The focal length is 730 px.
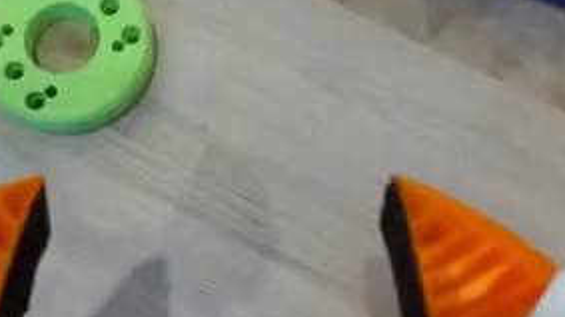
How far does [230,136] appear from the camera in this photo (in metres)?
0.372

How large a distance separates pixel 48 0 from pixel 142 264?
14.2cm

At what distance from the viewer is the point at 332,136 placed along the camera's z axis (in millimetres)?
377

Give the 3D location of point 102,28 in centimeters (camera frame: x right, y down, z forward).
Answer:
(-9.0, -6.5, 35.9)

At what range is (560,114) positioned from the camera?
1.279 feet

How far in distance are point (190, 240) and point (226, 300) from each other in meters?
0.034

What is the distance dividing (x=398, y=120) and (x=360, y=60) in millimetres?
37

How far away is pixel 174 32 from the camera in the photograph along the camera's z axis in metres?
0.383

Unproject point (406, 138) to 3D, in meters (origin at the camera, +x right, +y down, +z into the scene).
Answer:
(0.061, -0.010, 0.380)

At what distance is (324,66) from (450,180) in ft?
0.280

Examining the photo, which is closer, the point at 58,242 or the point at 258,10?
the point at 58,242

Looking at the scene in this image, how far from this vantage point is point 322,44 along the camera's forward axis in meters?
0.388

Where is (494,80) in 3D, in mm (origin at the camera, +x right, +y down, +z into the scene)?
(107, -40, 391)

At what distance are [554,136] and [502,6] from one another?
73mm

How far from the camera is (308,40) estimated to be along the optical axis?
1.274 ft

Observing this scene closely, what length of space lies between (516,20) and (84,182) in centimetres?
23.9

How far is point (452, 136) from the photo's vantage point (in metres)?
0.382

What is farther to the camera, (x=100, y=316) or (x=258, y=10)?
(x=258, y=10)

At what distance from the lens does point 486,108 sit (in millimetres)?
387

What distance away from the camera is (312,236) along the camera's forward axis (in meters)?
0.364
